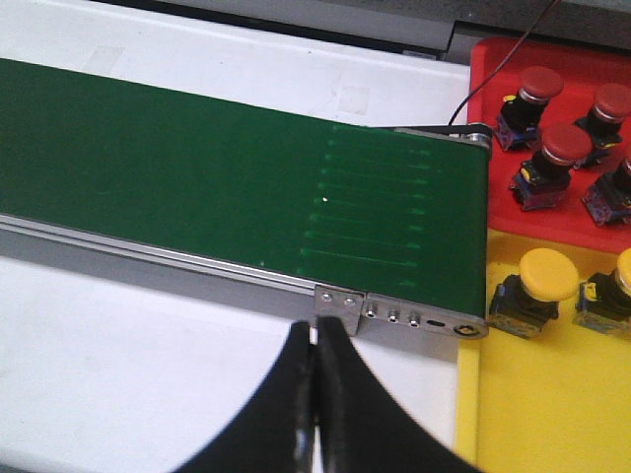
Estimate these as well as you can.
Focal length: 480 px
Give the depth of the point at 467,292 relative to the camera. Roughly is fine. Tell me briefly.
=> It's roughly 32 cm from the lens.
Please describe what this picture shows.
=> The picture shows a long, flat device with a dark green top and metal edges on a white surface, beside a red area and a yellow area holding small black objects with round red or yellow tops, with a dark gripper in the foreground.
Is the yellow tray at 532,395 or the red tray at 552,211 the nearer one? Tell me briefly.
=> The yellow tray is nearer the lens.
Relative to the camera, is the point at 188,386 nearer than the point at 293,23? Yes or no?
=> Yes
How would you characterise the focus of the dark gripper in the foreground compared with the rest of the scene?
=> The gripper is blurred, whereas the objects beyond it are reasonably sharp.
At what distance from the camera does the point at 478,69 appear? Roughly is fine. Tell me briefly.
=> Close to 50 cm.
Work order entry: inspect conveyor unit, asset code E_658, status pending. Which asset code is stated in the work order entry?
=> E_658
